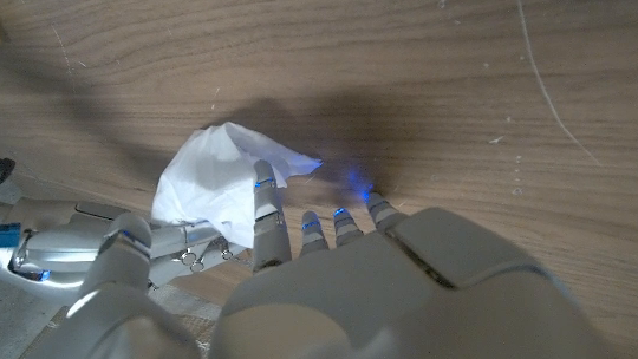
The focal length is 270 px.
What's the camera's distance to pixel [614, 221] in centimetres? 15.9 centimeters
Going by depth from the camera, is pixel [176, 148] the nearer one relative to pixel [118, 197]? Yes
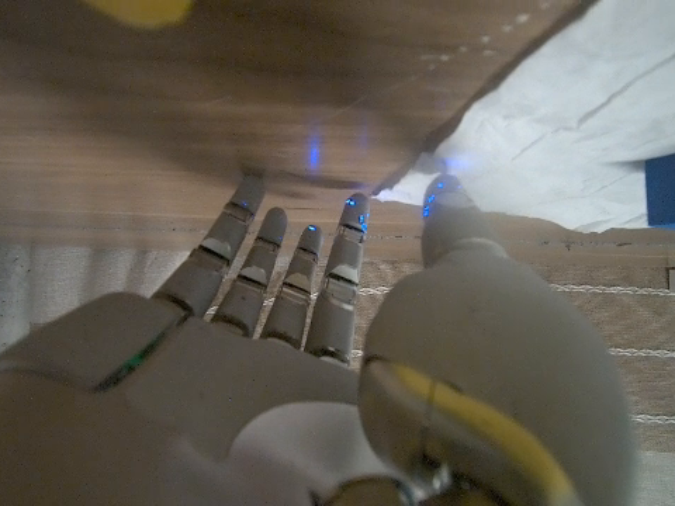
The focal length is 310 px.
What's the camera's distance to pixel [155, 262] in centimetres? 53.5 centimeters
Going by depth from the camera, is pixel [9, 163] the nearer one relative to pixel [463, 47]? No
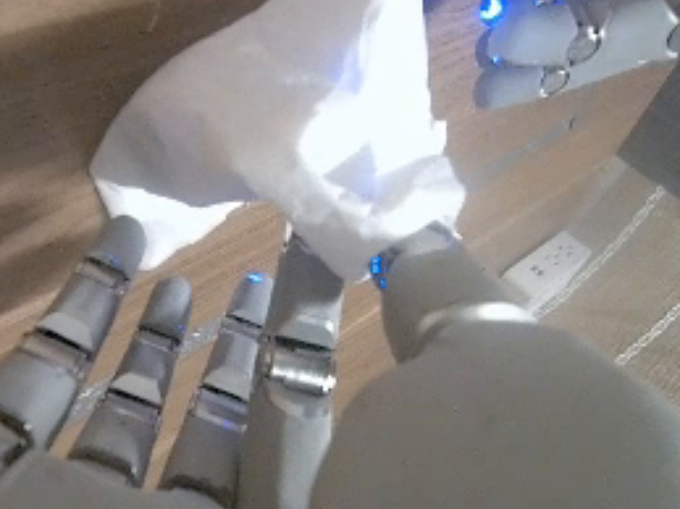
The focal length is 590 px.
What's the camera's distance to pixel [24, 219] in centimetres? 19.5 centimeters
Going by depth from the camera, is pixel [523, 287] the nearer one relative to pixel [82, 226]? No
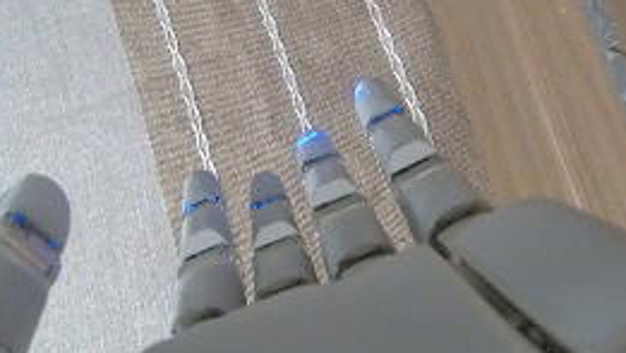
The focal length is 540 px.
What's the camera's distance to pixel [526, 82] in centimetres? 37.7 centimeters
